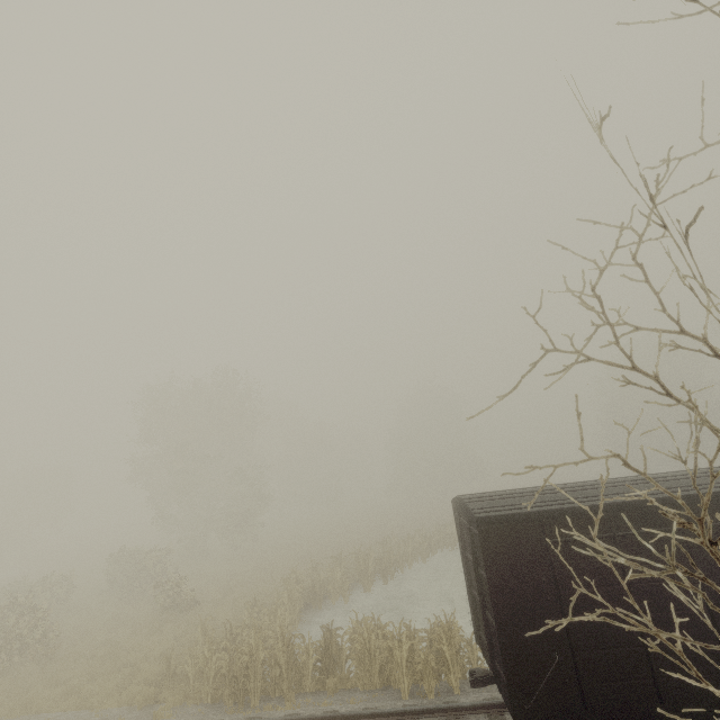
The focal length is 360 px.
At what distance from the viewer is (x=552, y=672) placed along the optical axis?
6.77 metres

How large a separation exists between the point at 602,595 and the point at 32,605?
2167 centimetres

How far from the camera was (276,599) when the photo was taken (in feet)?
58.3

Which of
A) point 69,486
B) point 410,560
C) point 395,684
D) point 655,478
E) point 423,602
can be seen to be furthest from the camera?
point 69,486

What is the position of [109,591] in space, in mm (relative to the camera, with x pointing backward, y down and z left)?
(-24438, 15693, 16992)

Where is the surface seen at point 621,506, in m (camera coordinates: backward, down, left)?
(-7.36, 3.00, -5.34)

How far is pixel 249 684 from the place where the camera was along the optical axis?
35.1ft

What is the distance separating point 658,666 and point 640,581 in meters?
1.40

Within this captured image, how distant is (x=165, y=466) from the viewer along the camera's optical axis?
105 ft

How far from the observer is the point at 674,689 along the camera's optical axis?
654cm

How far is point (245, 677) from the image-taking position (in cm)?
1072

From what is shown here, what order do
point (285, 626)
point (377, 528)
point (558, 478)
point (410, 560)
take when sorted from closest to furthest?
point (285, 626) < point (410, 560) < point (377, 528) < point (558, 478)

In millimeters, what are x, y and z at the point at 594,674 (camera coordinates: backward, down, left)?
(-6699, 5851, -4365)

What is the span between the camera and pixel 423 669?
9750mm

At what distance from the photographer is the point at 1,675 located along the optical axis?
14234mm

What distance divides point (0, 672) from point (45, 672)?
195cm

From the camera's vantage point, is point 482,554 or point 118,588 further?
point 118,588

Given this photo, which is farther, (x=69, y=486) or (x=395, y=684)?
(x=69, y=486)

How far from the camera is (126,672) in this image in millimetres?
13547
